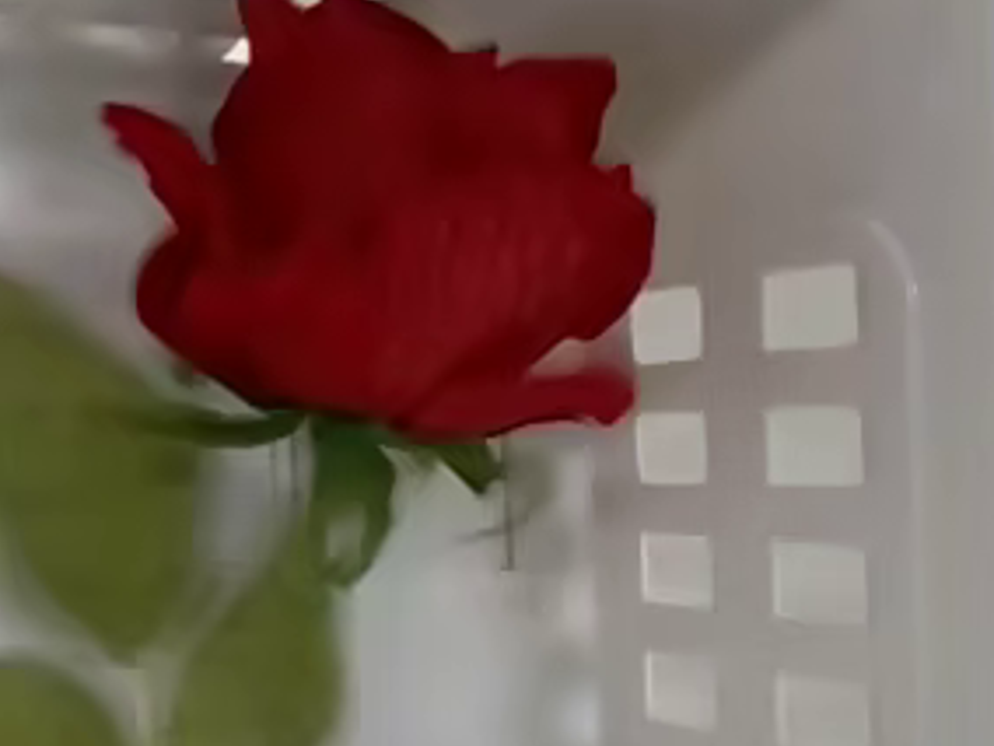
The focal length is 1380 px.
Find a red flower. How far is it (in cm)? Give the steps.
Location: (362, 211)
Opposite edges: (144, 168), (645, 270)
Apparent span = √((645 − 144)² + (270 − 168)²) = 511 px
Physical span ≈ 8.0 cm
Distance from the camera = focal length × physical span / apparent span = 1380 × 8.0 / 511 = 21.6 cm
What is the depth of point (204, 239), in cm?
20.9
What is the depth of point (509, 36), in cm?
25.2
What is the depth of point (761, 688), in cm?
26.5
